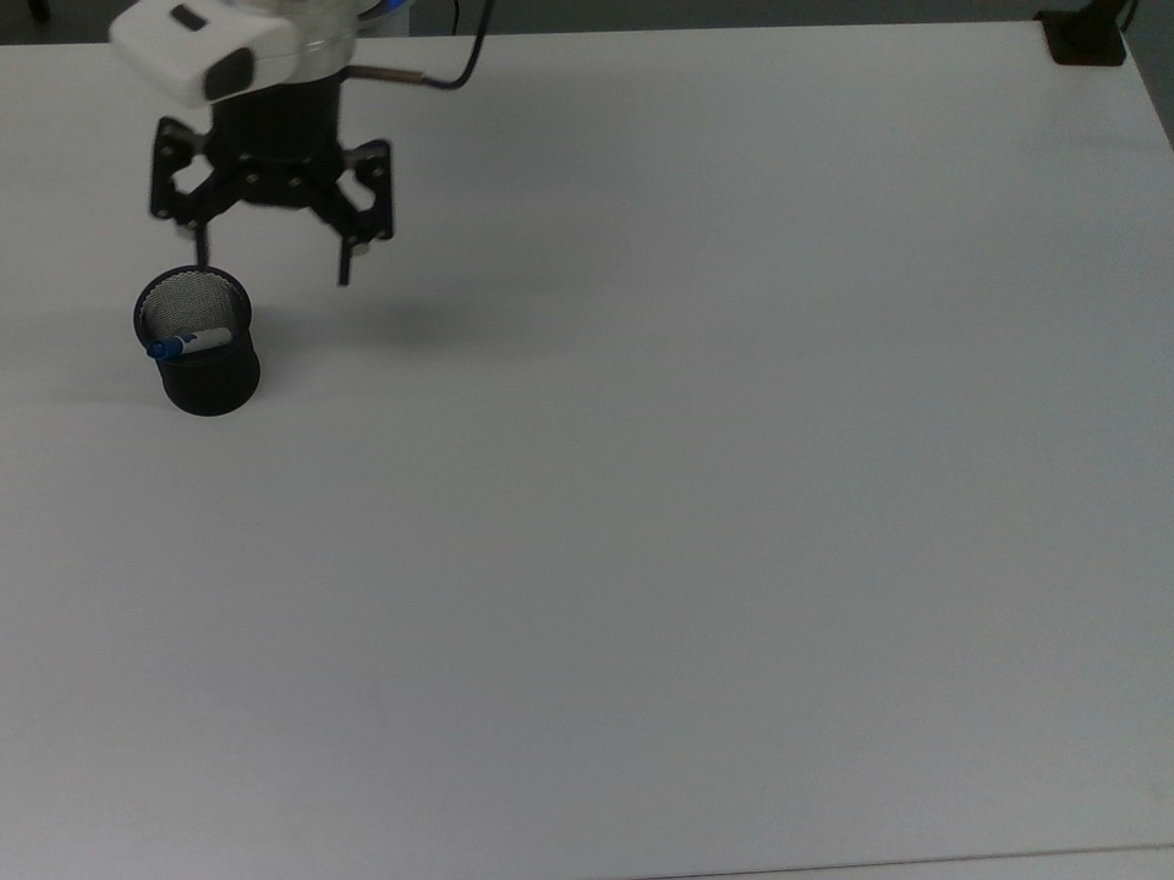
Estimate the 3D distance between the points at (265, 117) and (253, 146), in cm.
2.0
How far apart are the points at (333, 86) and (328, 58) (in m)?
0.028
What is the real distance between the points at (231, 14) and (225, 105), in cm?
6.9
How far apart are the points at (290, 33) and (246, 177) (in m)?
0.118
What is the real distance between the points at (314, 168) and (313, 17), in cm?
11.5
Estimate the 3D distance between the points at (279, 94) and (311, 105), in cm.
2.0
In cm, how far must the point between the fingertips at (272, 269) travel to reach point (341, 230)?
6.7
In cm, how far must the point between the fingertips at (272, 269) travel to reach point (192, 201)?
7.1
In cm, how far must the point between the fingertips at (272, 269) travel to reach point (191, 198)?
7.2
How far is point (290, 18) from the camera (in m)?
0.543
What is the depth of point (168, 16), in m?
0.543
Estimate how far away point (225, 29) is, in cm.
53.6
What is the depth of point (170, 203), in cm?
67.1
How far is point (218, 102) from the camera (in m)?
0.605
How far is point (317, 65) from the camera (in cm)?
57.2
